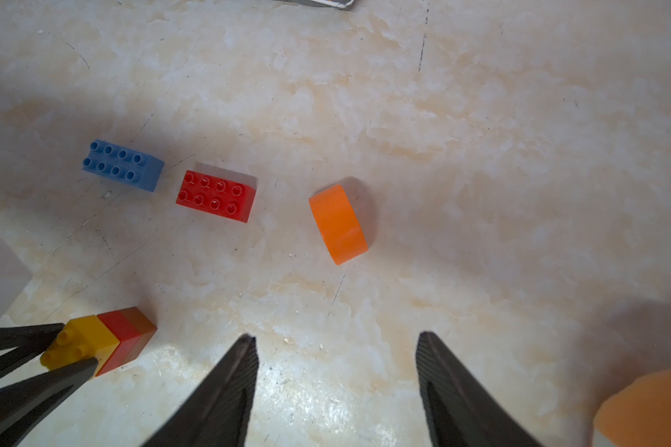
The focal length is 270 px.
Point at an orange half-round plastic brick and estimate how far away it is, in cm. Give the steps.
Pixel: (337, 224)
Edges: (323, 191), (353, 257)
Size in the image = √((353 - 323)² + (257 - 191)²) = 72 px
Actual size ≈ 6.0 cm
Distance from the camera = focal length × actual size / size in the image = 270 × 6.0 / 72 = 22.5 cm
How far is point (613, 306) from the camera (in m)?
0.230
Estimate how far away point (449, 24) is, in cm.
28.9
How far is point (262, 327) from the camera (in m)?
0.244
